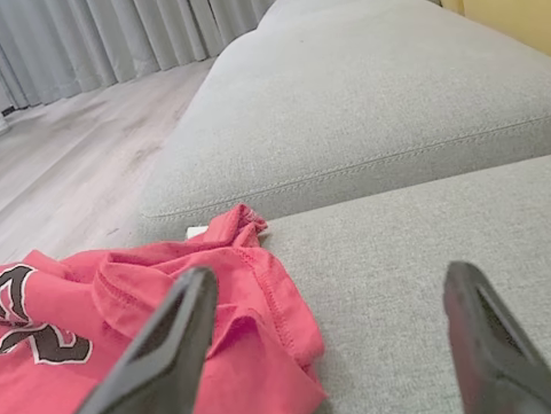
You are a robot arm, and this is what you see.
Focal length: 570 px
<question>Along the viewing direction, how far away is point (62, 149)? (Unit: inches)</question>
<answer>about 101 in</answer>
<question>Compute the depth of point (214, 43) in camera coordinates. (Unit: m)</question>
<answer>about 3.70 m</answer>
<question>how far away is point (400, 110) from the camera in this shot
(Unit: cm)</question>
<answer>about 61 cm</answer>
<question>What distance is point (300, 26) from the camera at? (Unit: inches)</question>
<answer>about 49 in</answer>
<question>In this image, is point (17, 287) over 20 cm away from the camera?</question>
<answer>yep</answer>
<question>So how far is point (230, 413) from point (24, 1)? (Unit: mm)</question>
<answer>about 4064 mm</answer>
